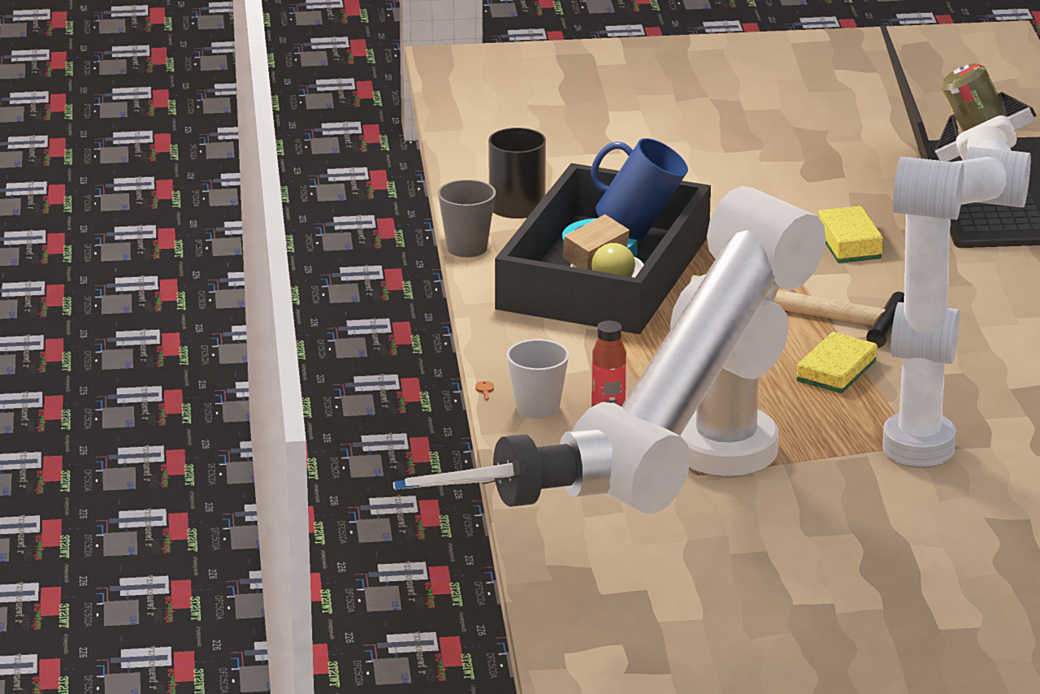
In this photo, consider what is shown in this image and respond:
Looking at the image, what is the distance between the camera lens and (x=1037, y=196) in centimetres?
518.4

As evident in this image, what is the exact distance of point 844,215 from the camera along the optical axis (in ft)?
16.68

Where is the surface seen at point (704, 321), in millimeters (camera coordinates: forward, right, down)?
(4365, 213, -30)

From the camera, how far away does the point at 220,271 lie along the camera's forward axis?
6.40 meters

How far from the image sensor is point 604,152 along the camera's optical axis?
5017 mm

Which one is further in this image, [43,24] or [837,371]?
[43,24]

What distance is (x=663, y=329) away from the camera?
4873mm

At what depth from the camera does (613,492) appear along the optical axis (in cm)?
424.2

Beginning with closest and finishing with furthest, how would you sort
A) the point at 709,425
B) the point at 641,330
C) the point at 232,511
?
the point at 709,425, the point at 641,330, the point at 232,511

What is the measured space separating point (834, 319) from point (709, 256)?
23.6 centimetres

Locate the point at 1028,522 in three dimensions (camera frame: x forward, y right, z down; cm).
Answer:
(445.8, 60.2, 20.7)

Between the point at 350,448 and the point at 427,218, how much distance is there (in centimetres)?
79.9

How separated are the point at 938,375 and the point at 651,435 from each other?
0.47 meters

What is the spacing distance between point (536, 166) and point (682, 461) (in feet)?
3.13

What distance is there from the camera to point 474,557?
560.2cm

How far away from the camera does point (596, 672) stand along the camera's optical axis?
417.9 cm

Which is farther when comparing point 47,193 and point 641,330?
point 47,193
